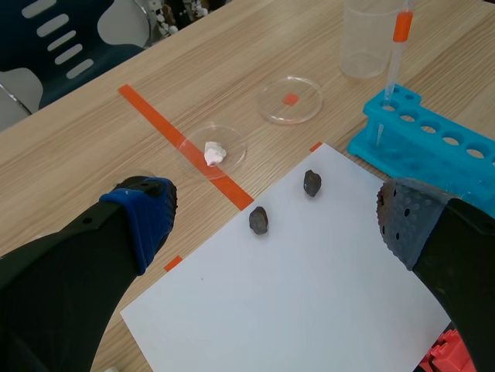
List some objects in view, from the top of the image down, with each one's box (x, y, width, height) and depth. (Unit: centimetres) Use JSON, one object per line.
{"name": "clear plastic cup", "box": [340, 0, 64, 78], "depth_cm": 37.1}
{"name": "dark blue chair", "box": [0, 0, 142, 108], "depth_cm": 100.7}
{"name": "plastic pipette", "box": [377, 0, 37, 146], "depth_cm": 24.0}
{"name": "clear petri dish", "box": [257, 76, 66, 49], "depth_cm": 42.9}
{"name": "blue test tube rack", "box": [348, 85, 147, 133], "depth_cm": 28.4}
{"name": "clear petri dish", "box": [178, 122, 69, 58], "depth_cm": 38.8}
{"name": "white chunk", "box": [204, 142, 23, 24], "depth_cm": 37.3}
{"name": "white paper sheet", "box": [121, 145, 328, 227], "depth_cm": 28.9}
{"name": "dark gray stone", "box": [304, 170, 18, 27], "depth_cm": 32.5}
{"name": "dark gray stone", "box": [249, 206, 19, 29], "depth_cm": 30.9}
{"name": "red plastic block", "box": [431, 330, 39, 42], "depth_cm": 21.5}

